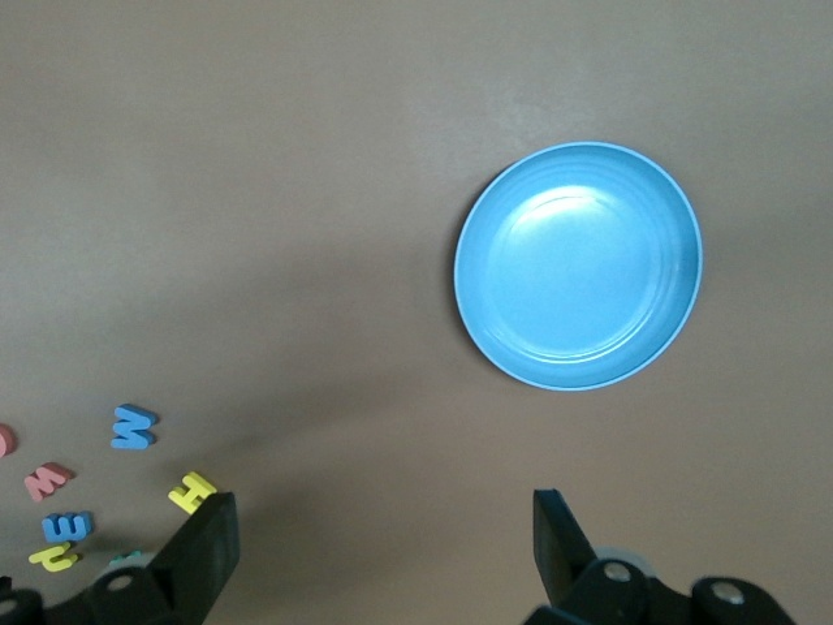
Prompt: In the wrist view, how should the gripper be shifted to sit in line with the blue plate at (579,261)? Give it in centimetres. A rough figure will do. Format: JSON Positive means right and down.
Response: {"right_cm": 15, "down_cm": -7}

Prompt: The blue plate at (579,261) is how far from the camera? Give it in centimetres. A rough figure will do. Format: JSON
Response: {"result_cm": 41}

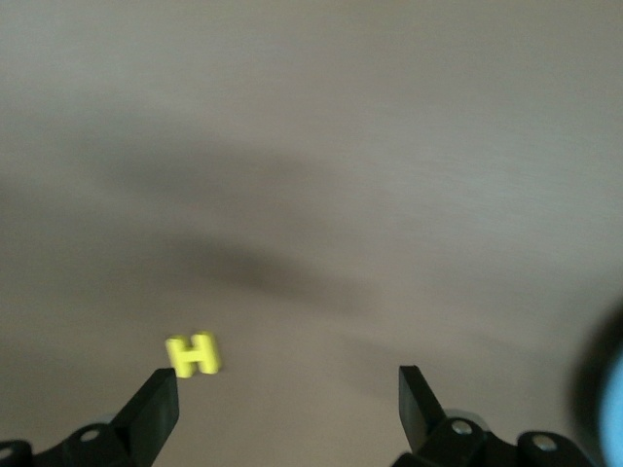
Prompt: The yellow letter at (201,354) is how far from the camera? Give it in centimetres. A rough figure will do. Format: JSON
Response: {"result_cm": 28}

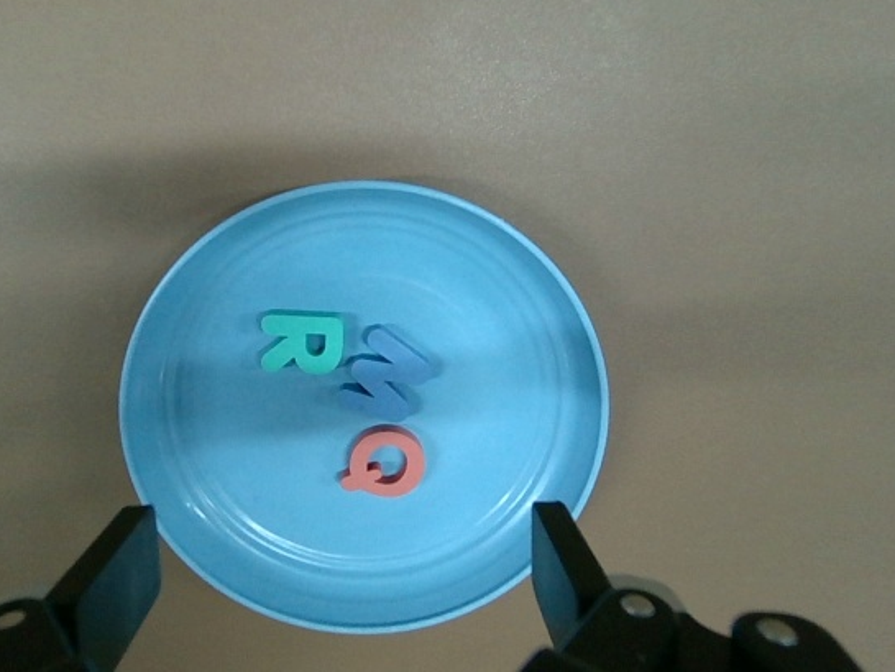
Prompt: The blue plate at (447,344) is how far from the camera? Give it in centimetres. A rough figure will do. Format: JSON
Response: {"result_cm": 27}

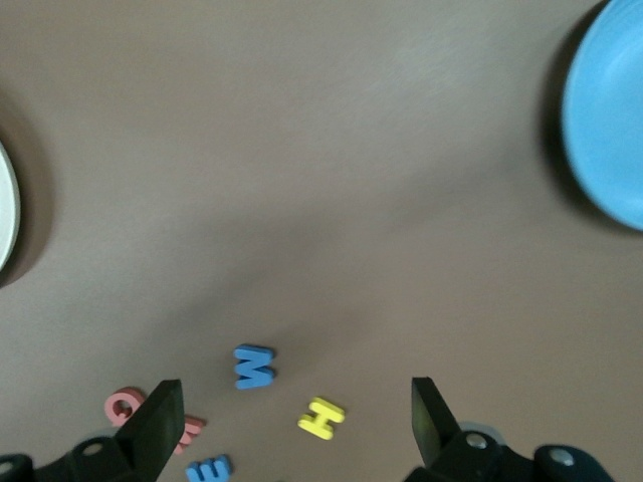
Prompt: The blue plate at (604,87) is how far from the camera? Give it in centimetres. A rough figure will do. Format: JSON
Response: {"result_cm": 29}

